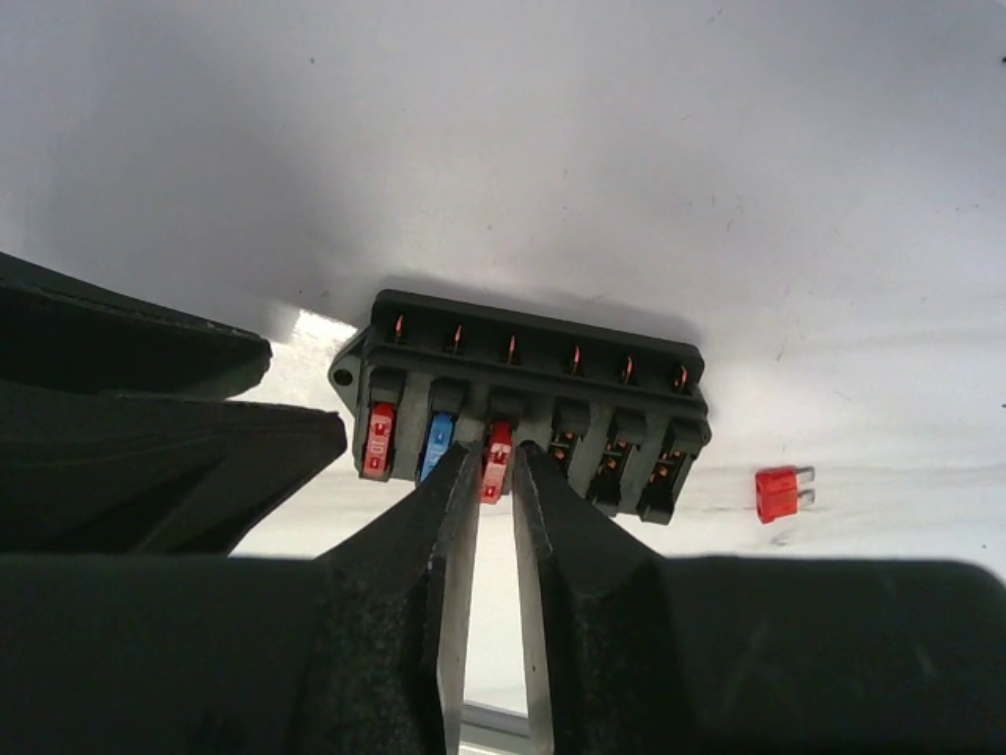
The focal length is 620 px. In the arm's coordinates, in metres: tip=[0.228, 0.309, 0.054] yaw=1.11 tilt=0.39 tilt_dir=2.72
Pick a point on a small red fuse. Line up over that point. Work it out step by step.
Small red fuse: at (500, 439)
Spot straight below the gripper: (483, 456)
Error right in the image ~ 0.004 m
Error up in the image ~ 0.005 m
Image right, in the arm's axes = (cos(yaw), sin(yaw)) = (cos(1.11), sin(1.11)) = (0.445, 0.896)
Image up, in the arm's axes = (-sin(yaw), cos(yaw)) = (-0.896, 0.445)
Move = error right * image right + error up * image up = 0.004 * (0.445, 0.896) + 0.005 * (-0.896, 0.445) = (-0.003, 0.006) m
Goal = tip + move = (0.228, 0.309) + (-0.003, 0.006) = (0.225, 0.315) m
Length of the move = sqrt((-0.003)**2 + 0.006**2) = 0.007 m
Lined up before moving (within 0.02 m)? 0.007 < 0.02, so yes
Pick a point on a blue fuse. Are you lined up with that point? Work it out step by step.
Blue fuse: at (442, 428)
Spot straight below the gripper: (483, 456)
Error right in the image ~ -0.009 m
Error up in the image ~ 0.007 m
Image right, in the arm's axes = (cos(yaw), sin(yaw)) = (cos(1.11), sin(1.11)) = (0.445, 0.896)
Image up, in the arm's axes = (-sin(yaw), cos(yaw)) = (-0.896, 0.445)
Move = error right * image right + error up * image up = -0.009 * (0.445, 0.896) + 0.007 * (-0.896, 0.445) = (-0.010, -0.005) m
Goal = tip + move = (0.228, 0.309) + (-0.010, -0.005) = (0.218, 0.304) m
Length of the move = sqrt((-0.010)**2 + (-0.005)**2) = 0.011 m
Lined up (within 0.02 m)? 0.011 < 0.02, so yes
